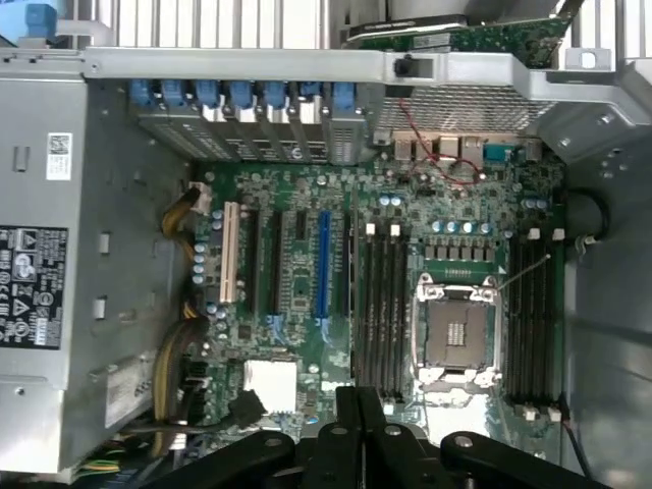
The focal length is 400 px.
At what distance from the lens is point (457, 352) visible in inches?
13.53

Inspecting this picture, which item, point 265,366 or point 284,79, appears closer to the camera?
point 284,79

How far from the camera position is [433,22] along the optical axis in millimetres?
293

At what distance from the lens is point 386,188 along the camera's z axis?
0.355 meters

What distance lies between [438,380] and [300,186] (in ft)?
0.677

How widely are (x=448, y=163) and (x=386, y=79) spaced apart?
0.508 ft

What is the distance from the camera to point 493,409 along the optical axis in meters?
0.342

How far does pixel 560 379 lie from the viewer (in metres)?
0.339

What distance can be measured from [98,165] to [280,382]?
22.1 cm

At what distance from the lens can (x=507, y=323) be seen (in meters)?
0.344

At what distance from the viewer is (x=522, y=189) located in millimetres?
350

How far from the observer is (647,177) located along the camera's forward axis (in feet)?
0.820

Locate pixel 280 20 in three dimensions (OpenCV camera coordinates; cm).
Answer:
(-4.3, -22.1, 38.4)

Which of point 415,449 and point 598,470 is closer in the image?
point 415,449

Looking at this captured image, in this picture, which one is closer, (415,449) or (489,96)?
(415,449)

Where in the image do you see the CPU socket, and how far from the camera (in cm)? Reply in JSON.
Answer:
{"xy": [459, 331], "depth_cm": 34.5}

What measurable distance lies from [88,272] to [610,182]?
0.354 metres

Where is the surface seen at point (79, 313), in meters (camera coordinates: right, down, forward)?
(-0.135, 0.035, 0.218)
